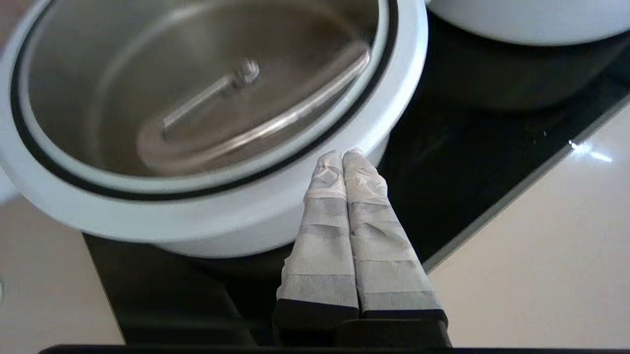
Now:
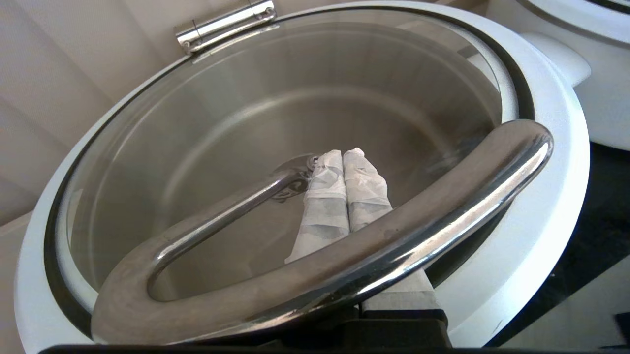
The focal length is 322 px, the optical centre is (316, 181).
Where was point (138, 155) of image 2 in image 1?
[57, 50]
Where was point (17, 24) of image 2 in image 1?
out of view
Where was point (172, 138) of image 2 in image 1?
[94, 38]
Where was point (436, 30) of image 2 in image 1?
out of view
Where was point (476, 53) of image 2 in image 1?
out of view
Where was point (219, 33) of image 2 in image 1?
out of view
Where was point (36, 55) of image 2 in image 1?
out of view
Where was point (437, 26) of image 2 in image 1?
out of view
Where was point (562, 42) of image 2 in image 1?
out of view
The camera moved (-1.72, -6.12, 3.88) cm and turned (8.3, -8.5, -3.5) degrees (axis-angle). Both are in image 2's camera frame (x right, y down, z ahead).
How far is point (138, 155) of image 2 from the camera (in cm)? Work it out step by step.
Match in image 1: (57, 50)
Lens distortion: small
With the camera's turn undone = (57, 50) rotated by (-8.3, 8.5, 3.5) degrees = (143, 99)
Shift in y = 99 - 155 = -56 px
Pixels from centre = 99 - 181 = -82 px
Depth = (focal length * move down - pixels from centre * move ahead) / shift = (322 * (-6.12) - (-82) * 3.88) / (-56) = (-1970.64 - (-318.16)) / (-56) = -1652.48 / (-56) = 29.5 cm
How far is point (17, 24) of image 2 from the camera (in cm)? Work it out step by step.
Match in image 1: out of view, so can't triangulate
Depth ≈ 29.8 cm
